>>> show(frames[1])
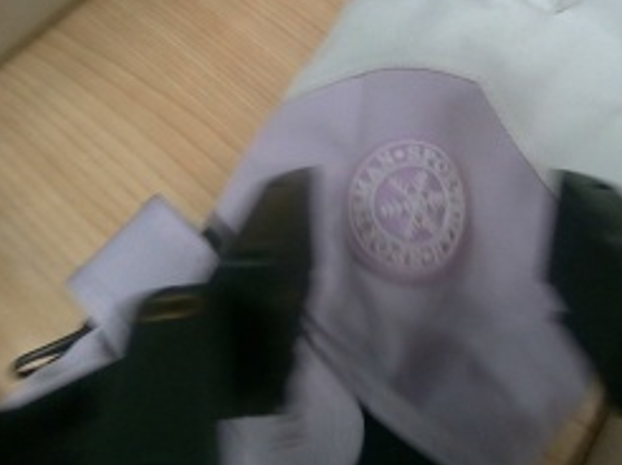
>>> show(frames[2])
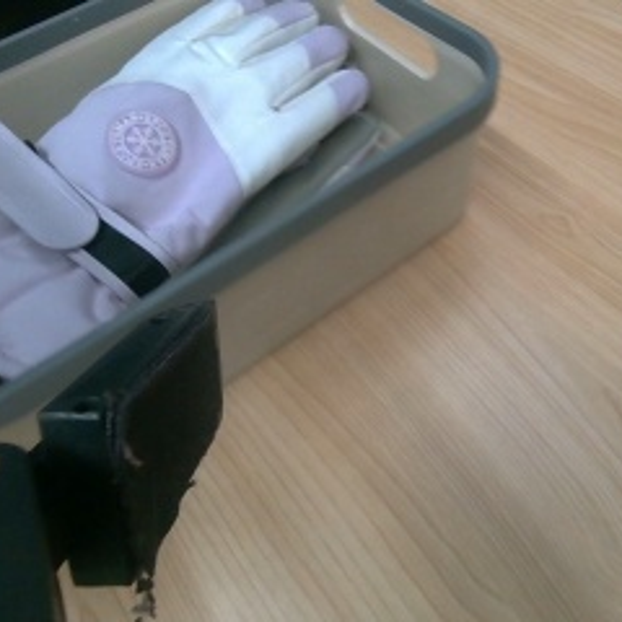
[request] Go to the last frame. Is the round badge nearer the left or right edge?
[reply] left
